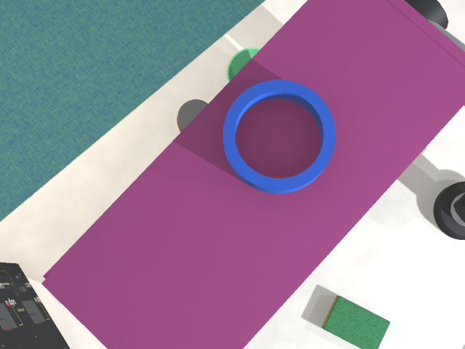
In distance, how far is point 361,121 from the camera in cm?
62.6

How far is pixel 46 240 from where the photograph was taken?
119.9 cm

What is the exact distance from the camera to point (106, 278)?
608 millimetres

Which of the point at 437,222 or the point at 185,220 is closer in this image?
the point at 185,220

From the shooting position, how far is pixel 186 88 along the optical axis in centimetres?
123.5

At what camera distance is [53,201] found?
1.208m

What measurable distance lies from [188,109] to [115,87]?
0.844 meters

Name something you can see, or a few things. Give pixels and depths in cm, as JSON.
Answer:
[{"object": "sponge", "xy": [355, 324], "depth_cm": 114.2}]

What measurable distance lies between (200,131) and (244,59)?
22.71 inches

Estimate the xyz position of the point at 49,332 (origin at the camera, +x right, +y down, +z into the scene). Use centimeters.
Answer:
(-29.1, 25.1, 111.5)

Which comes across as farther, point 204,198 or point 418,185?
point 418,185

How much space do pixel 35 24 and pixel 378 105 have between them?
152.2 centimetres

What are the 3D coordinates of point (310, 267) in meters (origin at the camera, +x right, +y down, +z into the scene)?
(0.067, 0.080, 0.607)

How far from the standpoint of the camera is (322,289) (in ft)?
3.877

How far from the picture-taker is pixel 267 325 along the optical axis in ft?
3.851

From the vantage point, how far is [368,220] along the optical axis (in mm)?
1198

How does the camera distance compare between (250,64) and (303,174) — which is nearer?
(303,174)

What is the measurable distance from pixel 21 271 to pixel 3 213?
28.89 inches
